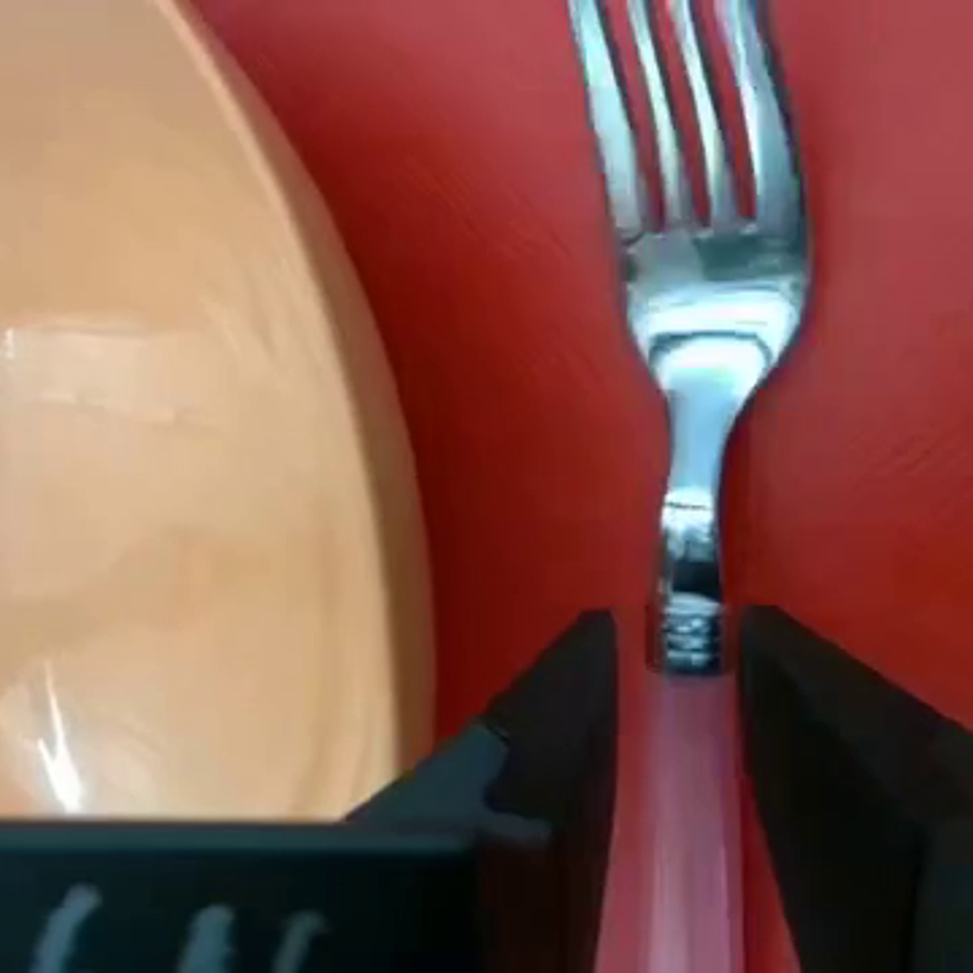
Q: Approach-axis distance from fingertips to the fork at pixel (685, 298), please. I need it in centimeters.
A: About 1.4 cm.
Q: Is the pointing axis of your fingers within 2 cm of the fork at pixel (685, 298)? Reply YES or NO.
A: NO.
